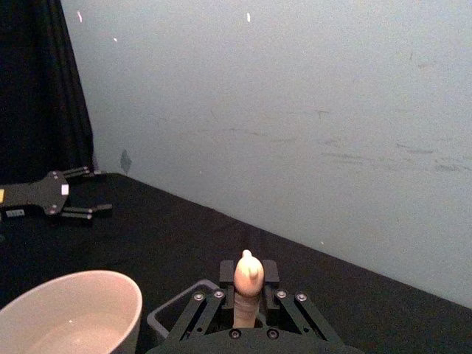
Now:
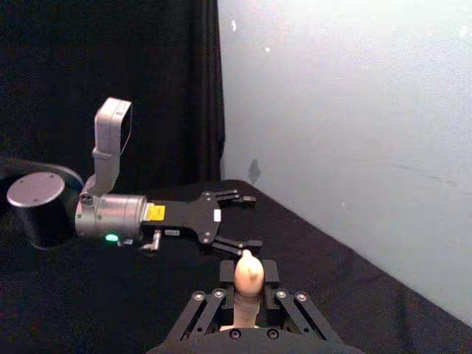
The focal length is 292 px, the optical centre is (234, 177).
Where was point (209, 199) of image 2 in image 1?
[56, 177]
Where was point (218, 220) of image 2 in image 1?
[66, 193]
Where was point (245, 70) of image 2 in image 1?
[99, 62]
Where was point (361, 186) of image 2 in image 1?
[210, 153]
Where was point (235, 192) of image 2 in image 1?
[85, 168]
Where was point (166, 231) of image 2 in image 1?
[7, 213]
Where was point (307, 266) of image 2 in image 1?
[173, 229]
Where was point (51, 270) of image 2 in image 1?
out of view
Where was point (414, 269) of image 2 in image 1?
[256, 210]
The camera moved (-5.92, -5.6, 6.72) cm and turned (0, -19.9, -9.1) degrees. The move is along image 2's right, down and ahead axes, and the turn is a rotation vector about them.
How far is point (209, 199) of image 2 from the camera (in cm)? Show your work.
In image 1: (56, 177)
Lens distortion: small
Without the rotation = (56, 177) rotated by (0, 19.9, 9.1) degrees = (176, 160)
Shift in y = 160 - 199 = -39 px
Pixels from centre = 160 - 177 = -17 px
Depth = (focal length · move down - pixels from centre · move ahead) / shift = (292 · (-5.6) - (-17) · 6.72) / (-39) = (-1635.2 - (-114.24)) / (-39) = -1520.96 / (-39) = 39.0 cm
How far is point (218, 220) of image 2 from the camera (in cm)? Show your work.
In image 1: (66, 193)
Lens distortion: small
Without the rotation = (66, 193) rotated by (0, 19.9, 9.1) degrees = (182, 175)
Shift in y = 175 - 220 = -45 px
Pixels from centre = 175 - 177 = -2 px
Depth = (focal length · move down - pixels from centre · move ahead) / shift = (292 · (-5.6) - (-2) · 6.72) / (-45) = (-1635.2 - (-13.44)) / (-45) = -1621.76 / (-45) = 36.0 cm
